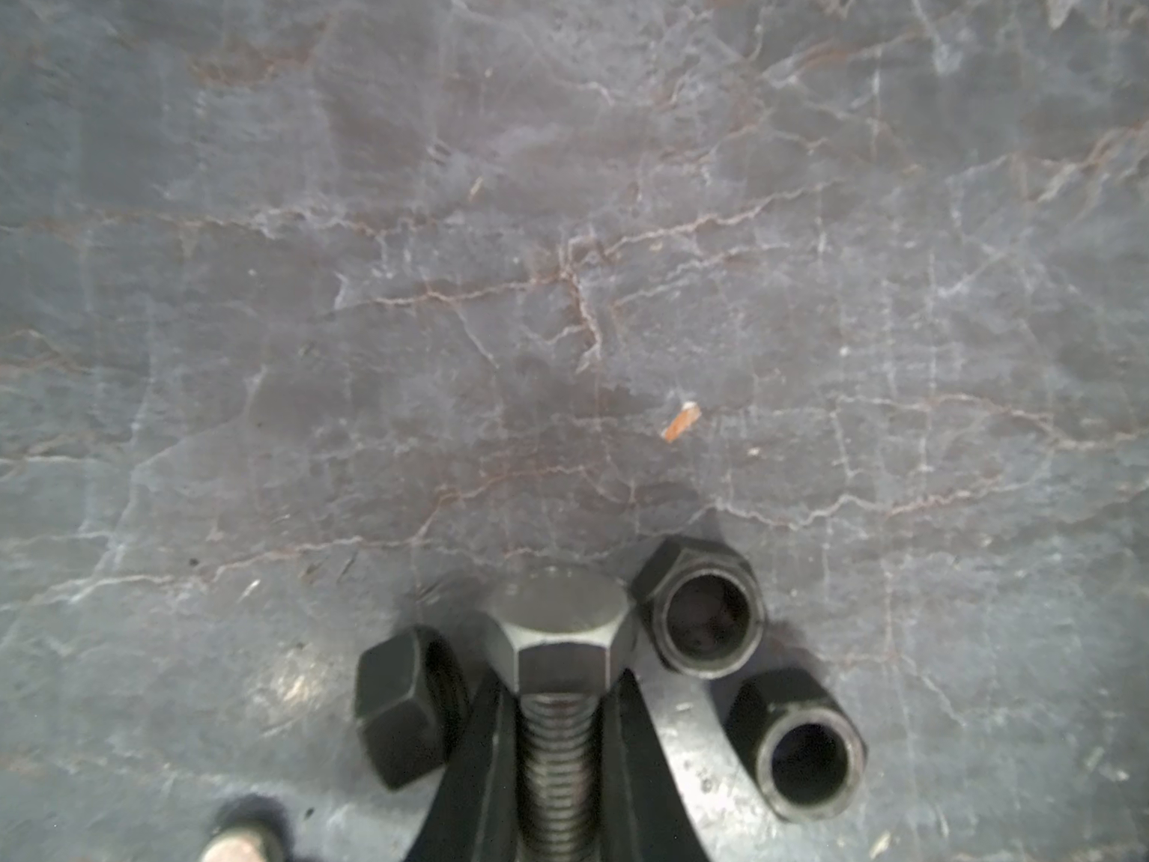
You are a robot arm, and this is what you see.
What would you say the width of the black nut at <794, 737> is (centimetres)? About 2.0cm.
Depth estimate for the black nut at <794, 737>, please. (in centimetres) About 9.6cm.
